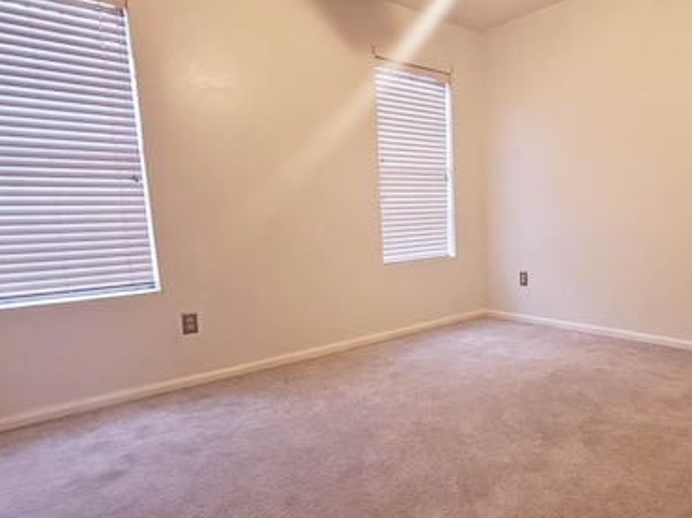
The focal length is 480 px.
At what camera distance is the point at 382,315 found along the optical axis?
369 cm

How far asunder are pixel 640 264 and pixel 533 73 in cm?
175

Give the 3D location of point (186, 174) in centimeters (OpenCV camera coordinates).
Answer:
(-84, -45, 297)

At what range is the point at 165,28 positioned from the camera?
2903 mm

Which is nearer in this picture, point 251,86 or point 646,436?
point 646,436

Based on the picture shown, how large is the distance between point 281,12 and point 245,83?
0.52 metres

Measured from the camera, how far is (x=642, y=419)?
6.18ft

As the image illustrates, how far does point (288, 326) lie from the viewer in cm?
331

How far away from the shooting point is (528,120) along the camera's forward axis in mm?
3782

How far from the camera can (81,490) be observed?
1.90 metres

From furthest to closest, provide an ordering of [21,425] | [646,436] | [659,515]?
[21,425] → [646,436] → [659,515]

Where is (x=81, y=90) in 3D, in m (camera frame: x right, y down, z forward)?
(-1.23, -0.80, 2.73)

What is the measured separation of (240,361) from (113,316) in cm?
74

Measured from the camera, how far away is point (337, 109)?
3.44 meters

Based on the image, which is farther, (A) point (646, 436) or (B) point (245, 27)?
(B) point (245, 27)

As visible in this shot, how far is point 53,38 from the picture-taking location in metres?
2.68

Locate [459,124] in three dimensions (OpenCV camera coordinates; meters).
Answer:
(1.00, -1.13, 4.05)

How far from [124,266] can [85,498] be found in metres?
1.31

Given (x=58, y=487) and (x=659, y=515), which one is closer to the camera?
(x=659, y=515)

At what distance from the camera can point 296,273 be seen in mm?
3323

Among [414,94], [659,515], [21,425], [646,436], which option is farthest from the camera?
[414,94]

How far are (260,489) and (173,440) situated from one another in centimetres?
68

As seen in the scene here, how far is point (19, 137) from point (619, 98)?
347 cm
